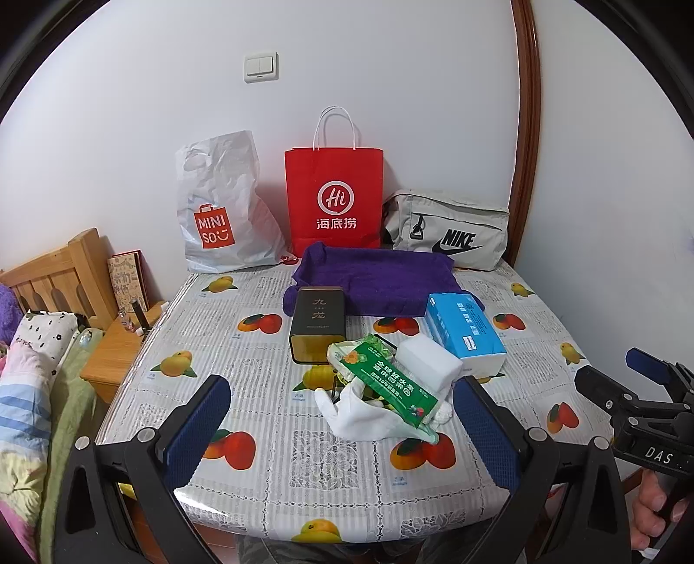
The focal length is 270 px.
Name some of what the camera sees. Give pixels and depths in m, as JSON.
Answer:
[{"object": "white rectangular foam block", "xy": [427, 367], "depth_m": 0.313}, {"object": "grey Nike pouch", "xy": [451, 229], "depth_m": 0.609}, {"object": "fruit-printed plastic cloth", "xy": [269, 434], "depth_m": 0.296}, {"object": "flat green printed packet", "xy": [385, 382], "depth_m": 0.304}, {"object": "white plastic MINISO bag", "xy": [221, 208], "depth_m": 0.488}, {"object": "folded purple towel", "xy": [372, 277], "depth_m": 0.595}]

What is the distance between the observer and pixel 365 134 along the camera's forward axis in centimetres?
61.0

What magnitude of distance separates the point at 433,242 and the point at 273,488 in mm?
607

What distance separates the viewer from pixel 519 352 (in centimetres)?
40.7

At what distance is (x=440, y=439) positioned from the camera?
28.9cm

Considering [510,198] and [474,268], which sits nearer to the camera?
[474,268]

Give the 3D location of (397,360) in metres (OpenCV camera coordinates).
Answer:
(0.075, 0.082, 0.356)

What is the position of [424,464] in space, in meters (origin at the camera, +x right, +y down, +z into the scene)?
(0.097, 0.194, 0.263)

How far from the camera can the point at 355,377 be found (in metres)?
0.307

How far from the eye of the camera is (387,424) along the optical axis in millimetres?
274

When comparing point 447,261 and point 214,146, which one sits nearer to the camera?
point 214,146

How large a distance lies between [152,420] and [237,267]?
40.3 cm

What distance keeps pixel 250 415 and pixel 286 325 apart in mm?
187

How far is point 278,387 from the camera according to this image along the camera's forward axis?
35.5 centimetres

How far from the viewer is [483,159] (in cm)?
65.9

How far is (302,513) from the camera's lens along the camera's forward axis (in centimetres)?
21.5

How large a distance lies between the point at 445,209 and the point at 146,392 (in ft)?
2.418

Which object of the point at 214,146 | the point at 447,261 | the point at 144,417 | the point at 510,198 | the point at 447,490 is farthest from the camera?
the point at 510,198
